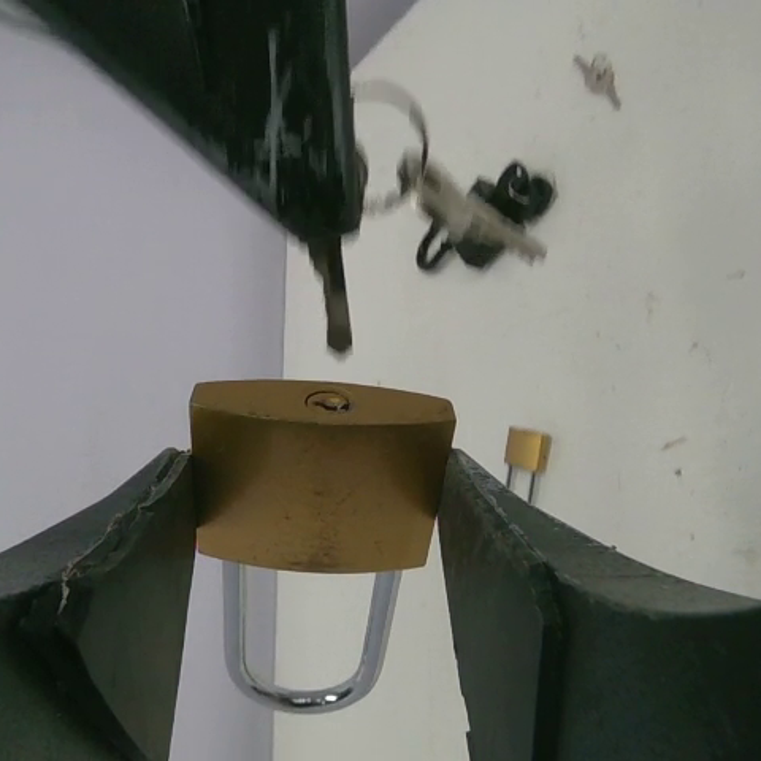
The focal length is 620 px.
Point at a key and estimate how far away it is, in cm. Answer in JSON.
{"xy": [325, 252], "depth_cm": 12.0}
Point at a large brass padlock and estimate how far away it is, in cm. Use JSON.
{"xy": [317, 476], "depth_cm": 13.3}
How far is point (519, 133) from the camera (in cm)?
49.0
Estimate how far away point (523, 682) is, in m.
0.082
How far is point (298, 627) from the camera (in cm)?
66.1
